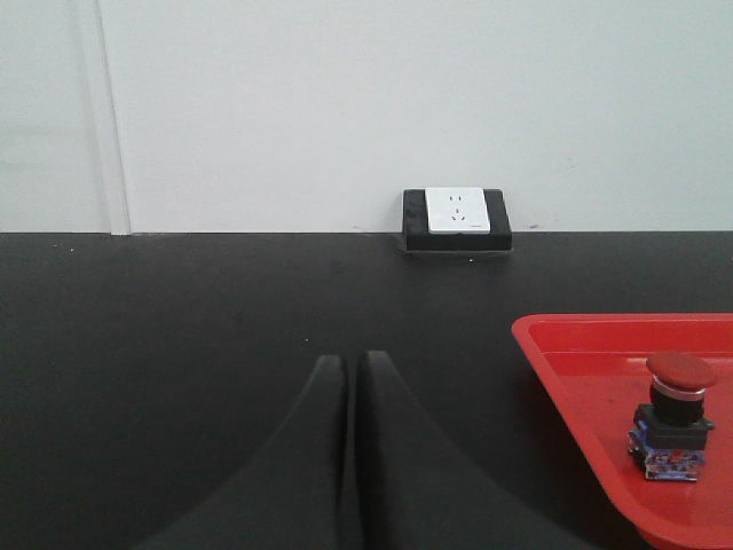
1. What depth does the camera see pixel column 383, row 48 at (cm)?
approximately 79.6 centimeters
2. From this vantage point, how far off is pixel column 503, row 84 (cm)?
approximately 81.2 centimeters
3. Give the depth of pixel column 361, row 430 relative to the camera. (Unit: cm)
approximately 10.4 centimeters
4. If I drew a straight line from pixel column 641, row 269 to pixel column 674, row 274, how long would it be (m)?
approximately 0.036 meters
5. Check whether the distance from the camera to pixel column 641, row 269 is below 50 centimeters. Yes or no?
no
